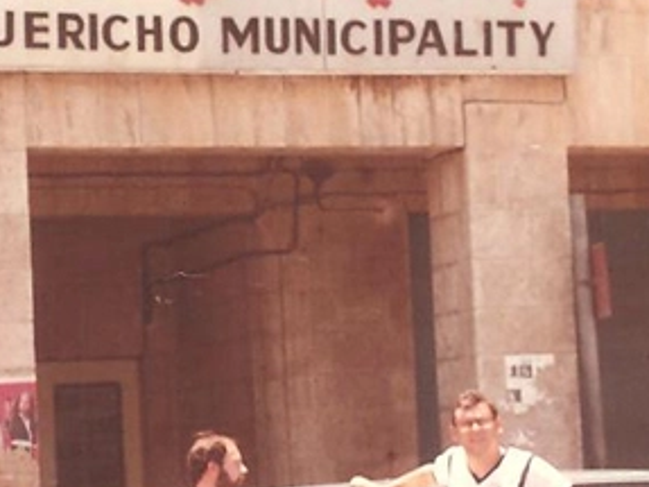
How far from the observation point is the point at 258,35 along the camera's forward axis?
51.3ft

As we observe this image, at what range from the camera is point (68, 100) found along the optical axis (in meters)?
15.3

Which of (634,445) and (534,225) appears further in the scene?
(634,445)

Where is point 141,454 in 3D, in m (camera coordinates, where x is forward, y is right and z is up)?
(20.20, -1.48, -1.70)

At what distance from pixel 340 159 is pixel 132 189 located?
1.61m

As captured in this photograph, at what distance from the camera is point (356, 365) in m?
19.2

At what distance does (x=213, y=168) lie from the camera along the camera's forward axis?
19.2 m

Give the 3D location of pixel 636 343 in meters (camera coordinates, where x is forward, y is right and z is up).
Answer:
(20.21, 2.52, -0.80)

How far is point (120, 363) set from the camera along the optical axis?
66.2 ft

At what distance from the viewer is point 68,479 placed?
65.2ft

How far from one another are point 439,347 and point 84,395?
4.22m

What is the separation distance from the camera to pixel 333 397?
19067mm

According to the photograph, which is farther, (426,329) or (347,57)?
(426,329)

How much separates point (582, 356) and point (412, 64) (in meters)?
2.22

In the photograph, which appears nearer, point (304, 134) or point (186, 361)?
point (304, 134)

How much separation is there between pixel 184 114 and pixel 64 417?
4.95 m

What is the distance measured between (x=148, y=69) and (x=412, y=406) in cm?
487

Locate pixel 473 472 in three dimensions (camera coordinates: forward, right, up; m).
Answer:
(10.45, 0.62, -0.95)

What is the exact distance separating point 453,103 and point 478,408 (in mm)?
6047

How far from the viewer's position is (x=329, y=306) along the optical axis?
63.0 ft

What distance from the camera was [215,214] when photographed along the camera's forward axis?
19409mm
